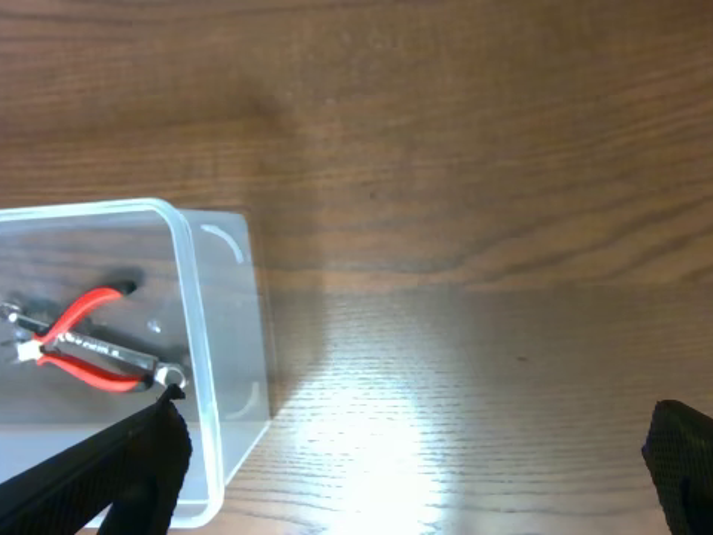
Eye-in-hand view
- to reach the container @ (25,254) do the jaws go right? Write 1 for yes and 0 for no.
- 0
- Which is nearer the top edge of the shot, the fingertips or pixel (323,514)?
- the fingertips
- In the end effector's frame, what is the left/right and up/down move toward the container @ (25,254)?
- left 30.0 cm, then down 7.4 cm
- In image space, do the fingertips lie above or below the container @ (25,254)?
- below
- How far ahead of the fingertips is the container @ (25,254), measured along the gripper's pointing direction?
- 26.4 cm
